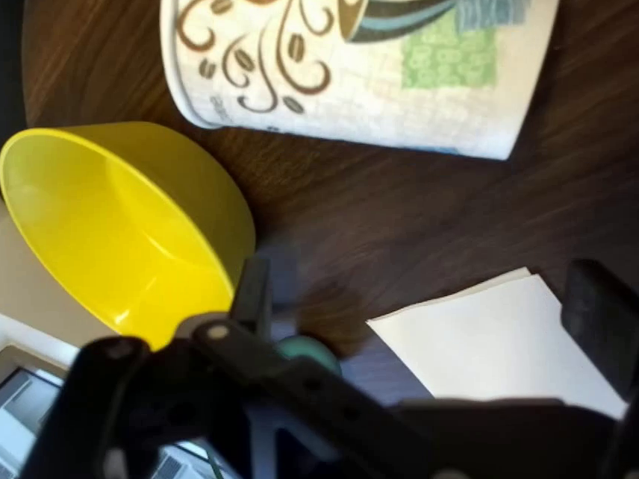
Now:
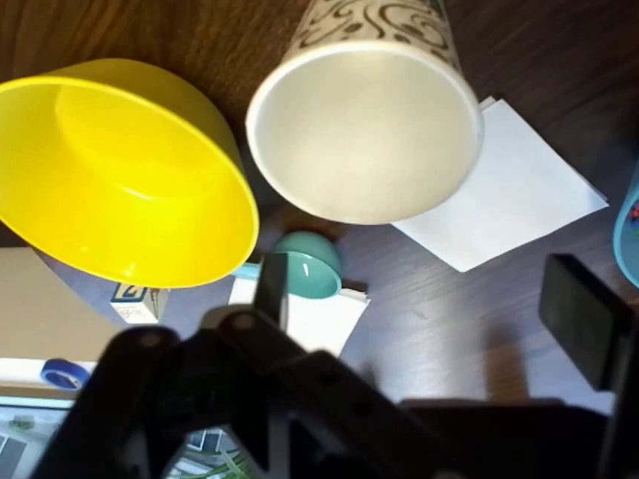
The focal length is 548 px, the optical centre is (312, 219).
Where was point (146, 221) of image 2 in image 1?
[161, 279]
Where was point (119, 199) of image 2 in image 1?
[143, 251]
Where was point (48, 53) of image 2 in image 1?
[110, 104]
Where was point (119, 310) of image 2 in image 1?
hidden
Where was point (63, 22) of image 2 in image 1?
[125, 81]
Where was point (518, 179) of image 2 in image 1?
[548, 365]
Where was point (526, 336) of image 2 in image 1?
out of view
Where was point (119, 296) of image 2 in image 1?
hidden
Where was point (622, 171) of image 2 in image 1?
out of view
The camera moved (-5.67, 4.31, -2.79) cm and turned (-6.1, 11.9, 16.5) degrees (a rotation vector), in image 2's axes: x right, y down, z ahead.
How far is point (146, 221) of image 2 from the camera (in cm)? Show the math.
Match in image 1: (161, 279)
Lens distortion: small
Without the rotation = (161, 279) rotated by (6.1, -11.9, -16.5) degrees = (50, 284)
Parallax in x = 50 - 146 = -96 px
Pixels from centre = 50 - 312 = -262 px
Depth = (focal length × move right - pixels from centre × move ahead) / parallax = (548 × (-5.67) - (-262) × (-2.79)) / (-96) = (-3107.16 - 730.98) / (-96) = -3838.14 / (-96) = 40.0 cm
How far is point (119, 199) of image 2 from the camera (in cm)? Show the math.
Match in image 1: (143, 251)
Lens distortion: small
Without the rotation = (143, 251) rotated by (6.1, -11.9, -16.5) degrees = (20, 261)
Parallax in x = 20 - 119 = -99 px
Pixels from centre = 20 - 312 = -292 px
Depth = (focal length × move right - pixels from centre × move ahead) / parallax = (548 × (-5.67) - (-292) × (-2.79)) / (-99) = (-3107.16 - 814.68) / (-99) = -3921.84 / (-99) = 39.6 cm
